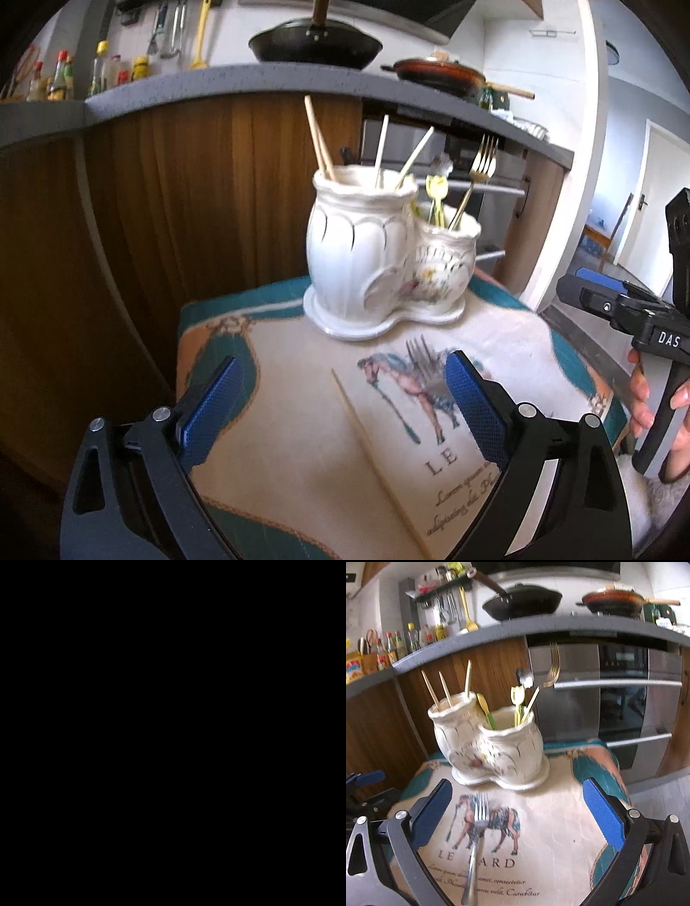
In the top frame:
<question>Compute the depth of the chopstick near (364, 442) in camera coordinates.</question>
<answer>6.8 in</answer>
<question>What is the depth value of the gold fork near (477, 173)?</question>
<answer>10.2 in</answer>
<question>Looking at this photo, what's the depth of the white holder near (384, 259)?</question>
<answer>7.8 in</answer>
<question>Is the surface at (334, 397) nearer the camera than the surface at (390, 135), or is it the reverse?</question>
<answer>The surface at (334, 397)</answer>
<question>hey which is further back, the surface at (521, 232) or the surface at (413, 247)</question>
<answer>The surface at (521, 232)</answer>
